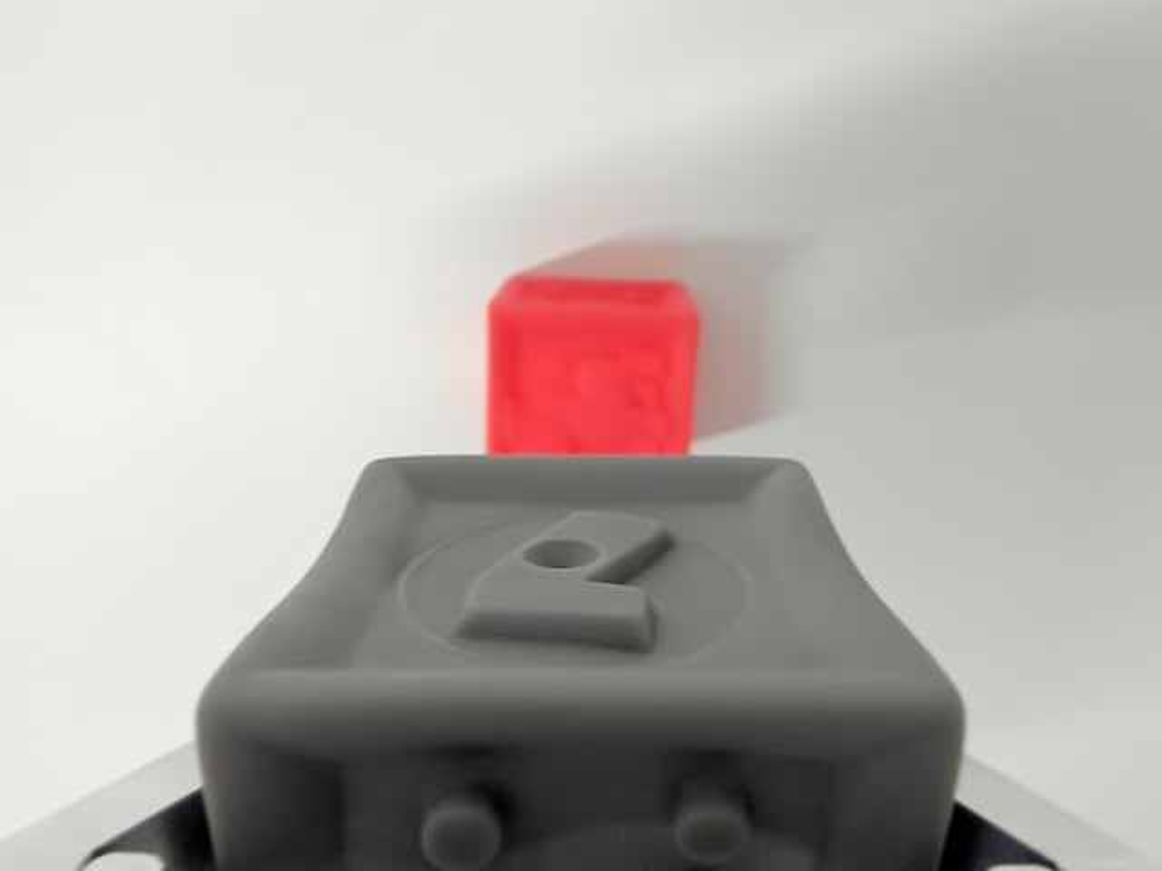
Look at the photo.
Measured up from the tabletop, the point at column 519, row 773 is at 219mm.
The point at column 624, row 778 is 219mm above the tabletop.
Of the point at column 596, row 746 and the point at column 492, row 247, the point at column 596, row 746 is higher.
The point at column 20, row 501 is 0mm above the tabletop.
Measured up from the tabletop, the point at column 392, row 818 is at 219mm.
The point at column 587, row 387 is 50mm above the tabletop.
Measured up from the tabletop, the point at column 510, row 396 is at 50mm.
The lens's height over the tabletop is 279mm.
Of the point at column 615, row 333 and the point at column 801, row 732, the point at column 615, row 333 is lower.
